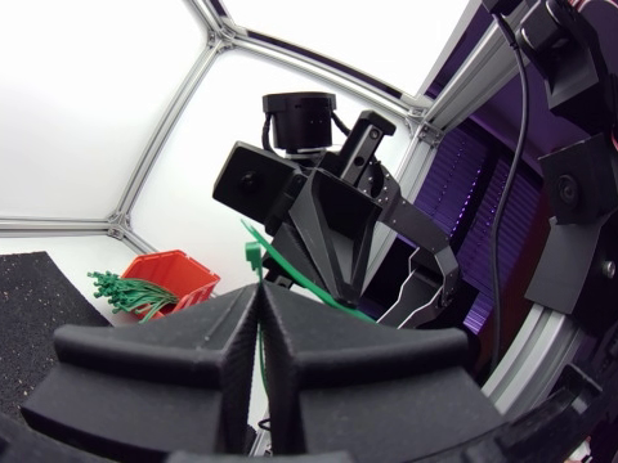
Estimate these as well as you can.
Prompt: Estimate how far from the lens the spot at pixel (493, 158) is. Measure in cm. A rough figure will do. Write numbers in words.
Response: two hundred thirty-four centimetres

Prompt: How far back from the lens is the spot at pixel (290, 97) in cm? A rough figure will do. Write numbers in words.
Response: twenty-three centimetres

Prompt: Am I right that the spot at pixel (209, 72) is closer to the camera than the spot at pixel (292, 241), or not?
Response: nope

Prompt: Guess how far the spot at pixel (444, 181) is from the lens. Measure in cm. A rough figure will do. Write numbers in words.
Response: two hundred fifty-two centimetres

